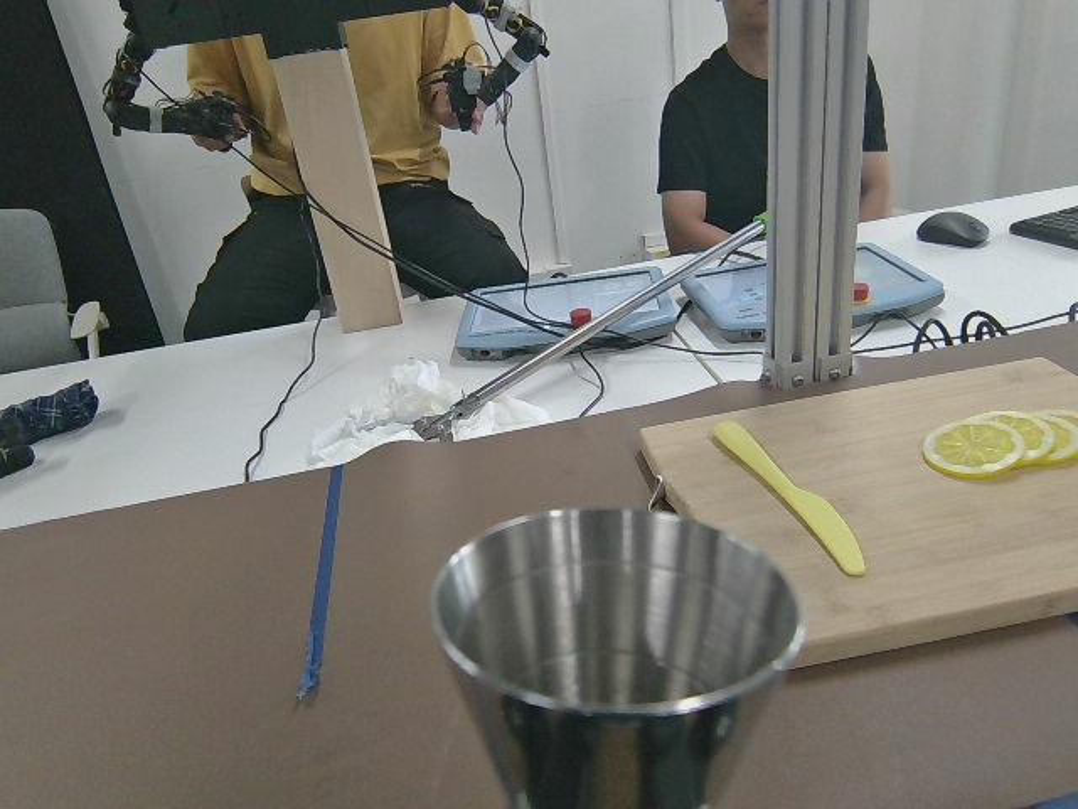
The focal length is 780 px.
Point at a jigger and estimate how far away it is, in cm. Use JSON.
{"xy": [619, 644], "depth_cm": 24.8}
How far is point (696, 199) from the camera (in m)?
1.632
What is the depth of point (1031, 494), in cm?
46.5
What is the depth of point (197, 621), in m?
0.489
